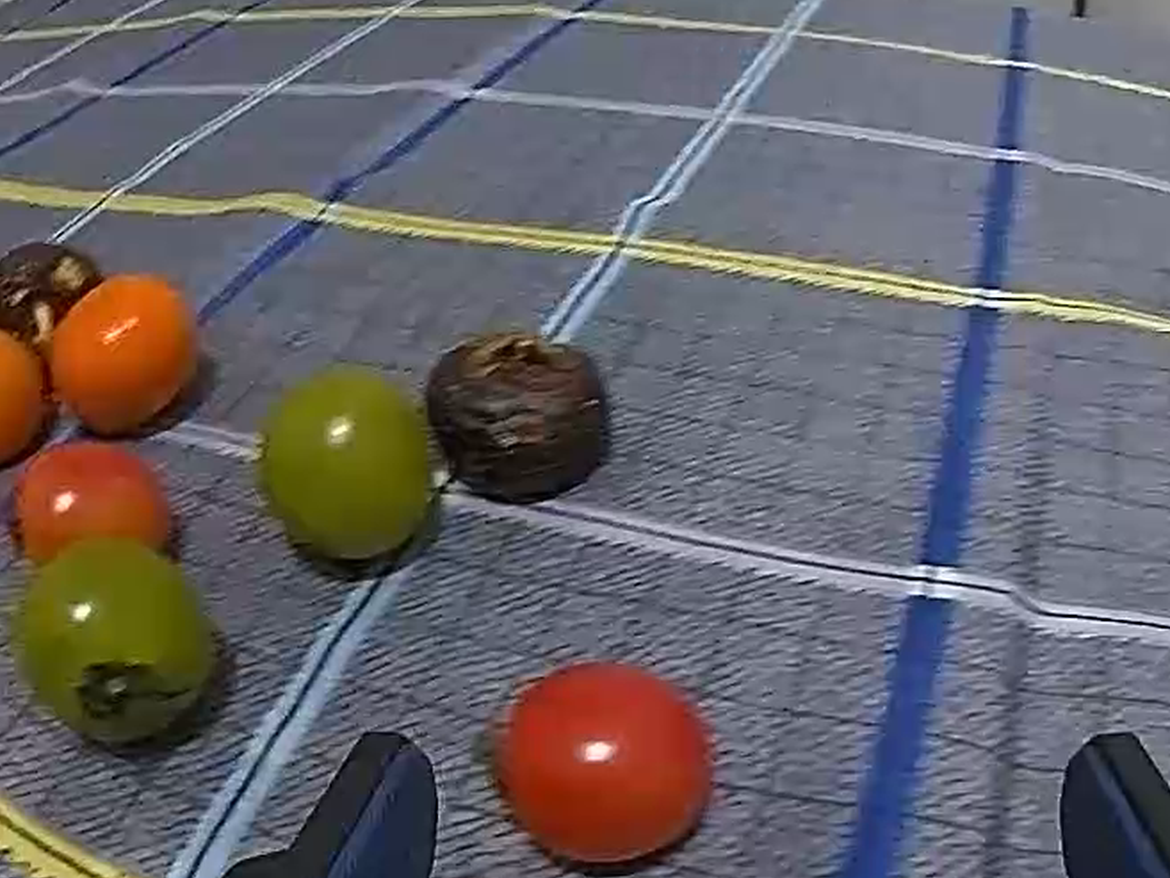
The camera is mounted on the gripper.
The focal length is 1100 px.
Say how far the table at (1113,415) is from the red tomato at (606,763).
6.3 inches
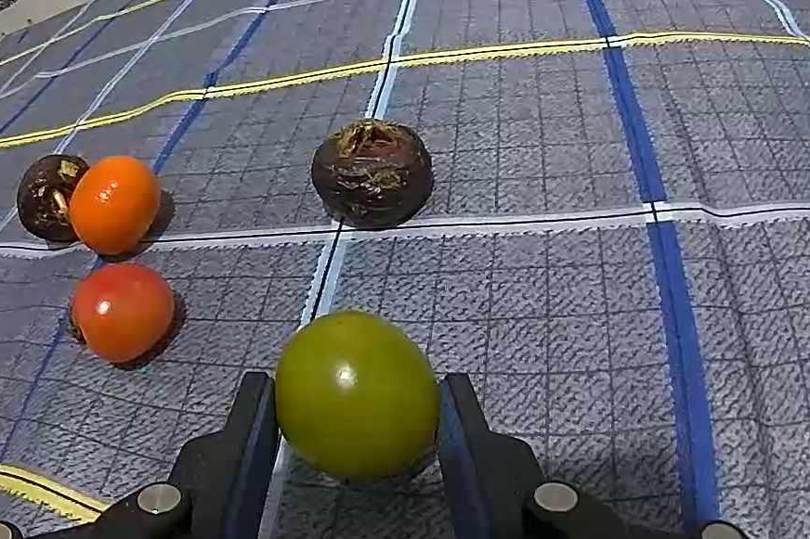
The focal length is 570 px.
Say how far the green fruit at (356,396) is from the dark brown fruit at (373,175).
3.5 inches
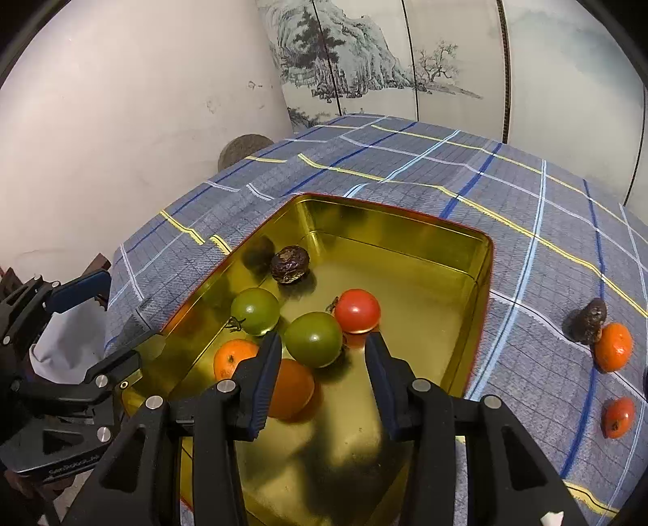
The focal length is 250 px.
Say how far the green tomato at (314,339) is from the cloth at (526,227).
10.2 inches
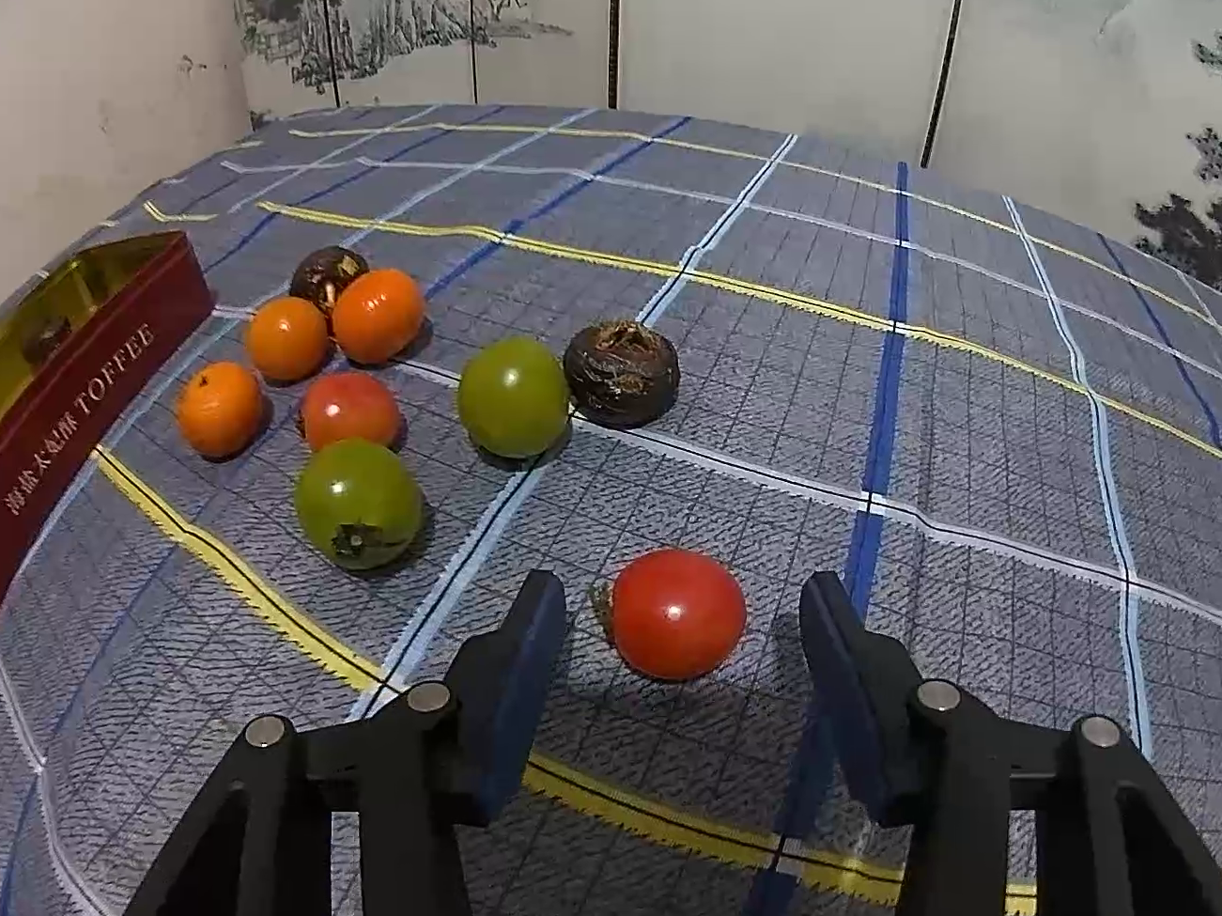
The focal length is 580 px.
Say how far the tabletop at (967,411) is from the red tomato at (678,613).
6.3 inches
